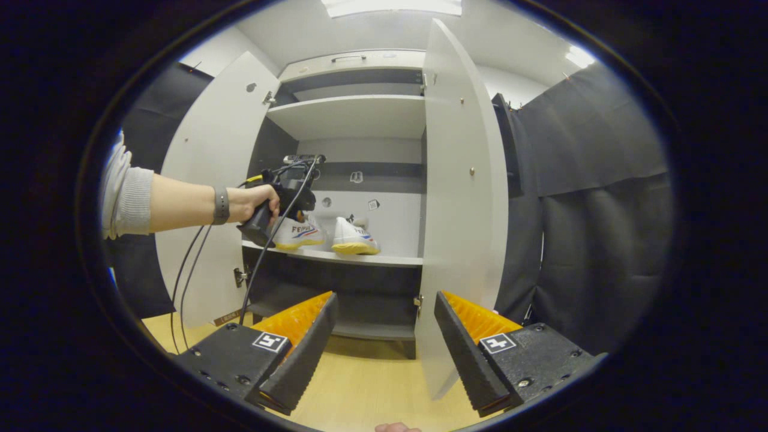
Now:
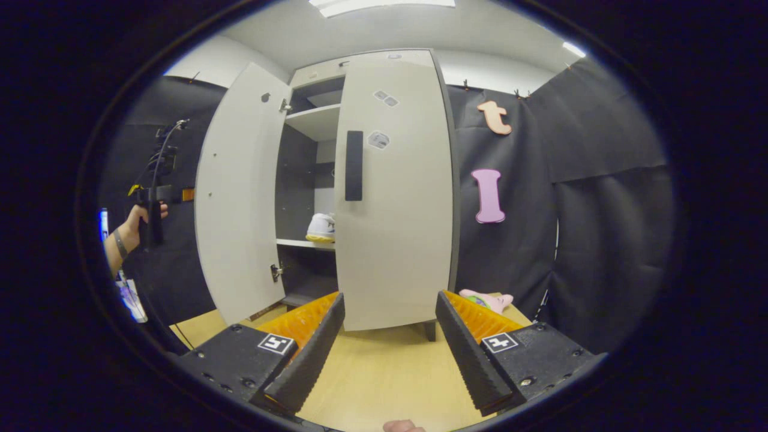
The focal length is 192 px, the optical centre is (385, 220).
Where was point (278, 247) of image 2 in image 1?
[243, 249]
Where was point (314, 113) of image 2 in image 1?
[300, 106]
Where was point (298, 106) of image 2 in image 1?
[282, 100]
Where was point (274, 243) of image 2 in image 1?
[239, 245]
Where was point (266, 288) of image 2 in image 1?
[229, 292]
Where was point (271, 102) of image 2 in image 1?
[255, 93]
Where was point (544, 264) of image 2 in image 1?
[528, 279]
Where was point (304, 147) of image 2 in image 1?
[283, 145]
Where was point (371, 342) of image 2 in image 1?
[346, 358]
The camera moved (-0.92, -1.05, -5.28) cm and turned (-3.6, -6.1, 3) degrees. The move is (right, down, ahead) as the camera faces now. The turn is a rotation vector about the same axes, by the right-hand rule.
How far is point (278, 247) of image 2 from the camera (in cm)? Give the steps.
Same point in image 1: (243, 249)
Lens distortion: too large to triangulate
Depth by eye ~ 50.6 cm
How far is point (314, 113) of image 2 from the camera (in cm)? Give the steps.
Same point in image 1: (300, 106)
Lens distortion: too large to triangulate
Depth by eye ~ 48.0 cm
